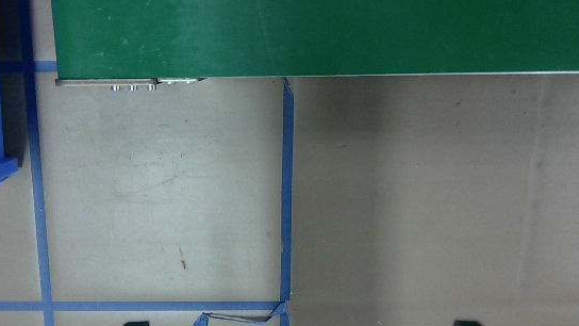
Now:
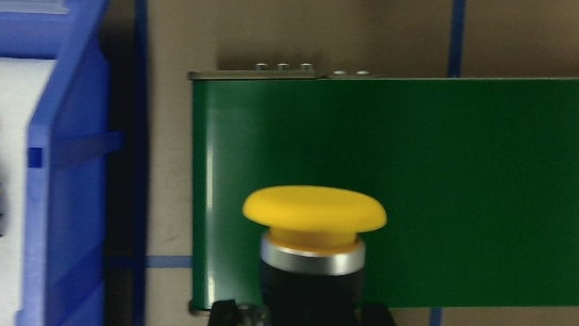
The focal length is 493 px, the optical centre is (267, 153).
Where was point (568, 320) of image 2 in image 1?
[404, 116]
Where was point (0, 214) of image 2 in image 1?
out of view
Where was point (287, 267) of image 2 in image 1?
moved
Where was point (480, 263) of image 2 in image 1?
[296, 37]
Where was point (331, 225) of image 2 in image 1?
moved
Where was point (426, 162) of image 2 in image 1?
out of view
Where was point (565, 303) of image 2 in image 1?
[370, 71]
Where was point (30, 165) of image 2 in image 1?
out of view
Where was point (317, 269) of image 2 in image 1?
moved
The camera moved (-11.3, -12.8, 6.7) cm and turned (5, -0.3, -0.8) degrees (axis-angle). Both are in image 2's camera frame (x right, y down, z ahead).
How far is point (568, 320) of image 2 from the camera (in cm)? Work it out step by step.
Match in image 1: (404, 116)
Lens distortion: small
With the camera's turn undone = (404, 116) rotated by (-5, 0.3, 0.8) degrees = (407, 161)
Shift in x = 407 − 568 = -161 px
Pixels from centre = 407 − 267 = 140 px
Depth = (focal length × move right − pixels from centre × move ahead) ÷ shift = (493 × (-11.3) − 140 × 6.7) ÷ (-161) = (-5570.9 − 938) ÷ (-161) = -6508.9 ÷ (-161) = 40.4 cm
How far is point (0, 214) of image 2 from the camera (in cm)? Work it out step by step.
Match in image 1: out of view, so can't triangulate
Depth by eye ≈ 35.1 cm
